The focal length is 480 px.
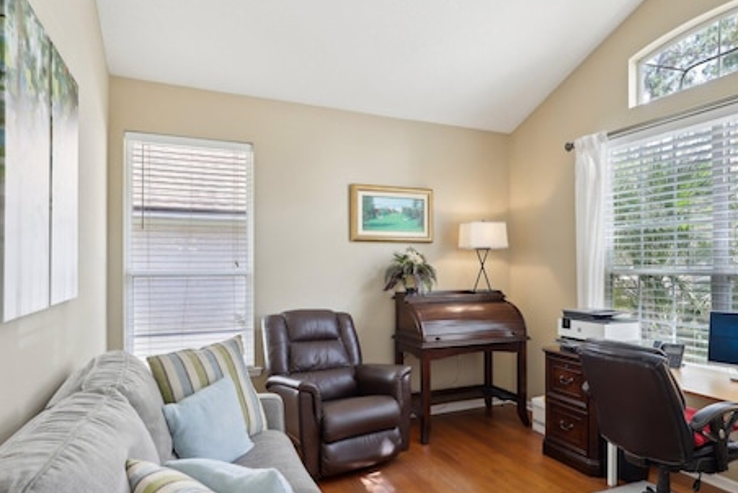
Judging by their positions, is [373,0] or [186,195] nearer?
[373,0]

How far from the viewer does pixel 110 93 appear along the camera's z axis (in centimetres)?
345

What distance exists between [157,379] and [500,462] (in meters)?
2.21

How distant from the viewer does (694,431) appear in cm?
201

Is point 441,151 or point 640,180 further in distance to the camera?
point 441,151

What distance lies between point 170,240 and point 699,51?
3790 mm

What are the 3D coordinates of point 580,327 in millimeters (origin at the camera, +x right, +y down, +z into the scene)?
(1431, 547, 3111)

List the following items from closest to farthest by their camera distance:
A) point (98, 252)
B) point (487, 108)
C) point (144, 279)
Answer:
point (98, 252) → point (144, 279) → point (487, 108)

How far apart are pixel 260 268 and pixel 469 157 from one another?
2.17 m

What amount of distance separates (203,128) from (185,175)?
376 millimetres

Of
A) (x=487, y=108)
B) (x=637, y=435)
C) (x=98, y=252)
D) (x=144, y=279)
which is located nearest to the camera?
(x=637, y=435)

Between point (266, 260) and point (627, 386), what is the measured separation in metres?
2.62

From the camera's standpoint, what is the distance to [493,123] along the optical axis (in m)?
4.42

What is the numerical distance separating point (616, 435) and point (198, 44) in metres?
3.35

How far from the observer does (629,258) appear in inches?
131

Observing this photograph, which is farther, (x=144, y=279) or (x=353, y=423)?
(x=144, y=279)

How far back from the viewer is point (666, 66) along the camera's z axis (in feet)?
10.3

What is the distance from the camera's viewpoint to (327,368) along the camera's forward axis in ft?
11.4

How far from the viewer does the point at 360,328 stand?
401 centimetres

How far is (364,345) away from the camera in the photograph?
158 inches

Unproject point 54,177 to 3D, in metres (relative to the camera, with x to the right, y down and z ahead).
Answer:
(-1.00, -0.22, 1.62)

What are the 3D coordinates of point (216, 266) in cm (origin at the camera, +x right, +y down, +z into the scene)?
(-112, 16, 364)

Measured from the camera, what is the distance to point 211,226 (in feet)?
12.0
